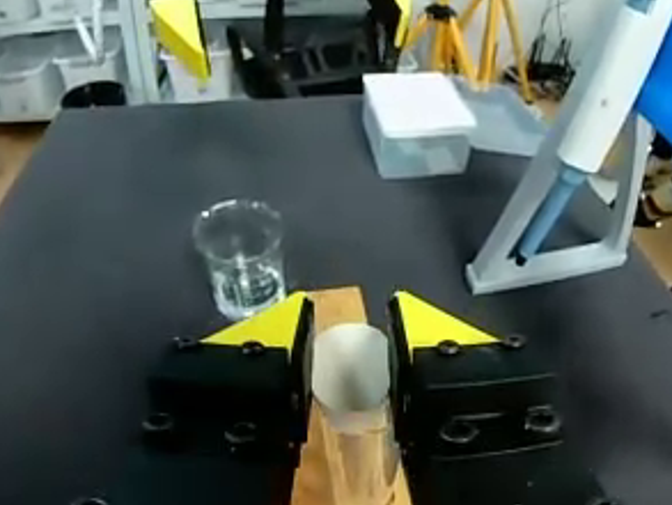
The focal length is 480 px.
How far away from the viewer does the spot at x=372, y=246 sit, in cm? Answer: About 45.0 centimeters.
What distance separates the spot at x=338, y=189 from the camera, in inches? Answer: I'd say 20.0 inches.
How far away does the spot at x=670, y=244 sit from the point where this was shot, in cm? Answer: It's 148.7 centimeters away.
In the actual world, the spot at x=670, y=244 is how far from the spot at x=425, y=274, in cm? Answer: I'd say 155.8 centimeters.
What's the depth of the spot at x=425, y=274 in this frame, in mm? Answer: Around 426 millimeters.
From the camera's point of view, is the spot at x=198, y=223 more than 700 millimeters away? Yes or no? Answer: No
